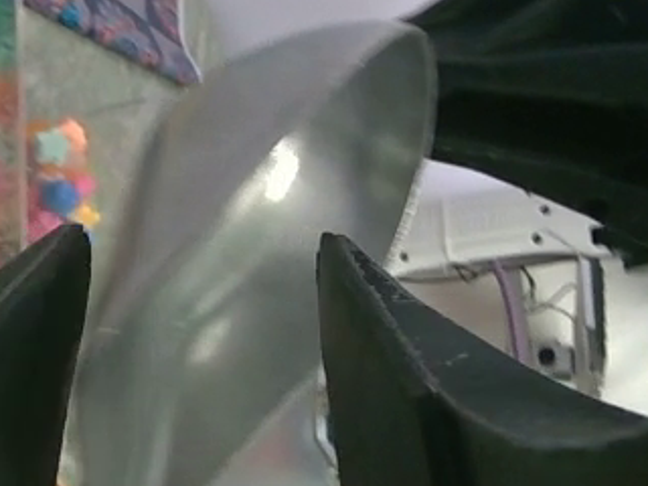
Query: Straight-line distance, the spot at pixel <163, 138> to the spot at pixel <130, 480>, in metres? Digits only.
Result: 0.064
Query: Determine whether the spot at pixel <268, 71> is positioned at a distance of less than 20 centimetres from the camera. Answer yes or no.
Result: yes
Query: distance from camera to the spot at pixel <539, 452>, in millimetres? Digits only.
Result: 46
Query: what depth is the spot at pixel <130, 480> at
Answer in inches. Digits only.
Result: 5.5
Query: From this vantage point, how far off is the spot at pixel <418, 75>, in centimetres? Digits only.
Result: 19.8
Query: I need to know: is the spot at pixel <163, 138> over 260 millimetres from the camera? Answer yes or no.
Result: no
